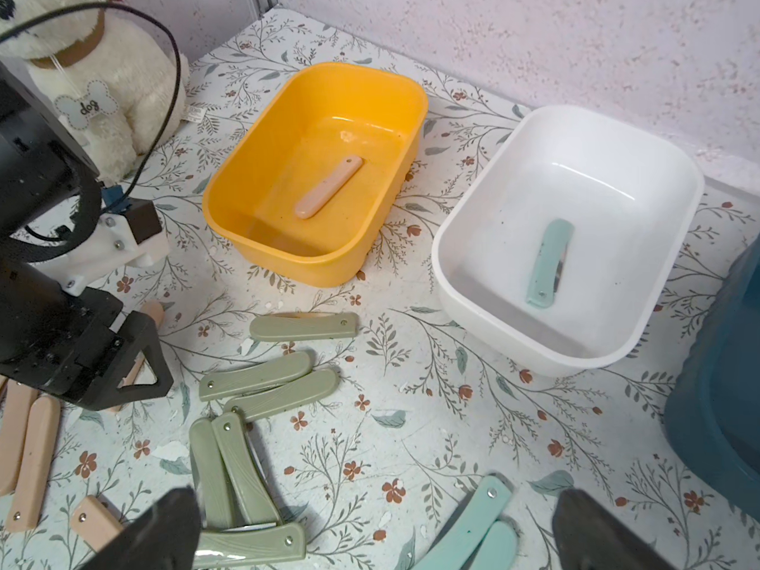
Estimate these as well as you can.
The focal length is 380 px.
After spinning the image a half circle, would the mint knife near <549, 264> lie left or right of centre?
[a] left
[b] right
[a] left
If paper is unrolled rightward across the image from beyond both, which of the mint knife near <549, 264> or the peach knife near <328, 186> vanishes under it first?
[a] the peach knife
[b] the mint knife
[a] the peach knife
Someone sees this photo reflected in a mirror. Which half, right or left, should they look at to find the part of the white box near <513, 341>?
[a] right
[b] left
[b] left
